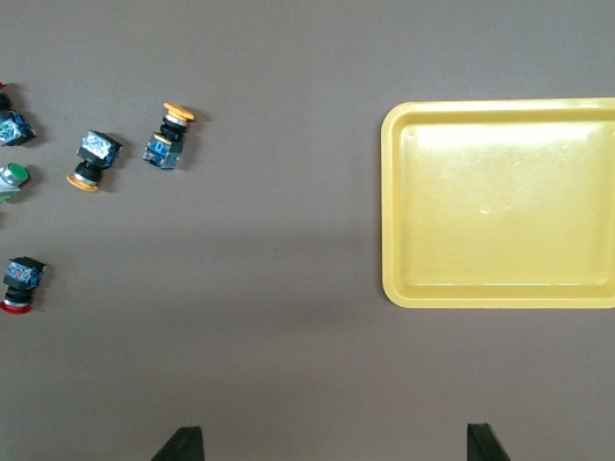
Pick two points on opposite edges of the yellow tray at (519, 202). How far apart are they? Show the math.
Actual span ≈ 26.5 cm
Edge pixels: (519, 100), (519, 308)
Apparent span = 308 - 100 = 208 px
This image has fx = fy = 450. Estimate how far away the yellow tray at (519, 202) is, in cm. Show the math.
Distance from the camera = focal length * actual span / apparent span = 450 * 26.5 / 208 = 57.3 cm
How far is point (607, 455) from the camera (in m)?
0.665
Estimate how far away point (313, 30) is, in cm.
55.8
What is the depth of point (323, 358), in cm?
66.0
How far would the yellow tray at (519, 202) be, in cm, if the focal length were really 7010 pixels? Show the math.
Distance from the camera = focal length * actual span / apparent span = 7010 * 26.5 / 208 = 893.1 cm
